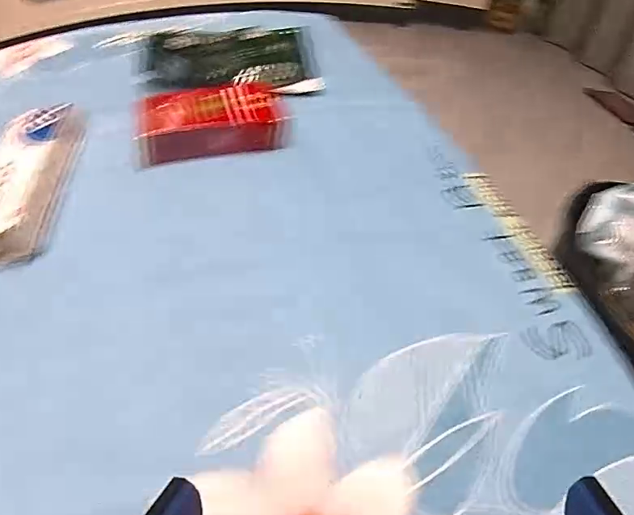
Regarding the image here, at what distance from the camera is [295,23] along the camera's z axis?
50.3 centimetres

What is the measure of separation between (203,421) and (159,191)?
0.147 meters

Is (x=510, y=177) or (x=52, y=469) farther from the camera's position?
(x=510, y=177)

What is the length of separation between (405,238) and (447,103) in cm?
128.5

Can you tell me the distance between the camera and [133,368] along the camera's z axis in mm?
190

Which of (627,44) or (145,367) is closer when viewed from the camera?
(145,367)

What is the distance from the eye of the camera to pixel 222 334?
8.12 inches

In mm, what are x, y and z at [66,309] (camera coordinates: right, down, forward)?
(-116, 19, 208)

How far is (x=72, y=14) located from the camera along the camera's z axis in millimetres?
1473

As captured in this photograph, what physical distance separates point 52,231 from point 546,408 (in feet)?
0.862

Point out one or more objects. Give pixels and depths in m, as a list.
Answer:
- green wrapper (228, 55): 0.356 m
- white box (23, 186): 0.234 m
- blue counter (95, 348): 0.195 m
- red box (212, 123): 0.291 m

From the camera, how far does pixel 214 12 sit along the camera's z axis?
5.634 ft

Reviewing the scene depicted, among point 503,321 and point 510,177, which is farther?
point 510,177

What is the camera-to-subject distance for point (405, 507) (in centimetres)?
15.8

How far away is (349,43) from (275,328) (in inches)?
14.33

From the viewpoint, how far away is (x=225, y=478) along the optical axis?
0.161 metres

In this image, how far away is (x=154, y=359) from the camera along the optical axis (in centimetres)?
19.4

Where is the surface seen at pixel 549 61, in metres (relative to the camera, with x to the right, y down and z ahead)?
(1.032, -0.963, 2.019)
